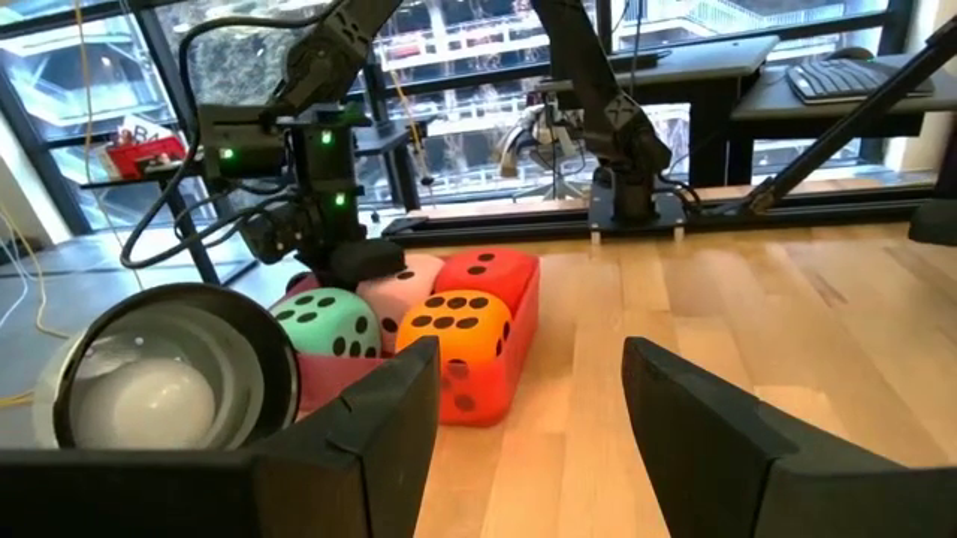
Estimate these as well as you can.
Where along the depth axis is the pink die at <397, 292>, counting from the camera? Use a full sentence.
Answer: Relative to the camera, the pink die at <397, 292> sits at a depth of 458mm.
What lateral offset do the fingertips have to make up to be aligned with the red die at <494, 269>? Use a full sentence.
Answer: With respect to the gripper tips, the lateral displacement of the red die at <494, 269> is 1mm left.
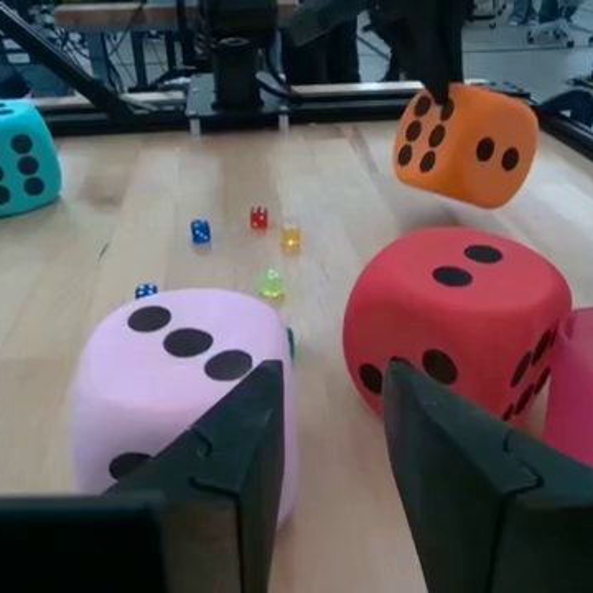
Where along the depth axis is the orange die at <465, 142>, counting from the camera? Use a full sentence.
Answer: Relative to the camera, the orange die at <465, 142> sits at a depth of 383mm.
What lateral offset do the fingertips have to make up to be aligned with the orange die at <465, 142>? Use a full sentence.
Answer: With respect to the gripper tips, the lateral displacement of the orange die at <465, 142> is 115mm right.
